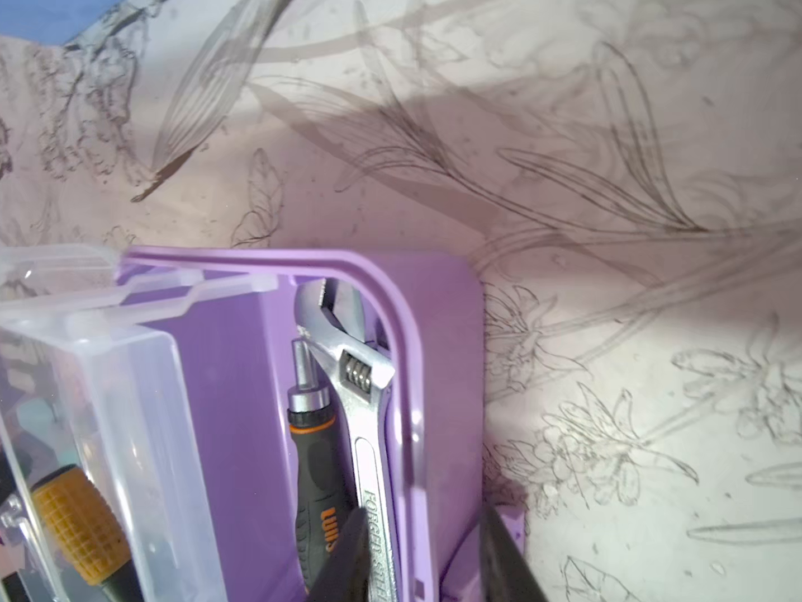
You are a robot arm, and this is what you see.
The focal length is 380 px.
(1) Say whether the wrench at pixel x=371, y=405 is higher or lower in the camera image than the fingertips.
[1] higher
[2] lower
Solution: 1
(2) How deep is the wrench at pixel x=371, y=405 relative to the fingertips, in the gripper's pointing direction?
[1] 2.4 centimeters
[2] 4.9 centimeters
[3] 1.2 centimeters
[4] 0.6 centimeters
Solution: 2
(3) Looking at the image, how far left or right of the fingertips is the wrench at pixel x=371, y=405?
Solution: 2.0 centimeters left
